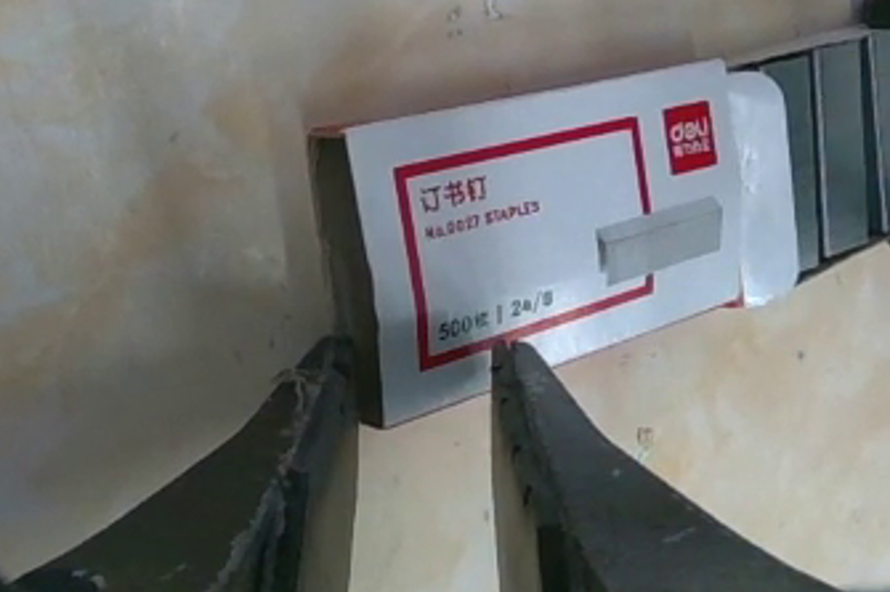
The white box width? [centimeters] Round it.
Around 4 centimeters.

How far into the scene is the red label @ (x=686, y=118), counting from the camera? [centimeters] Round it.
Around 17 centimeters.

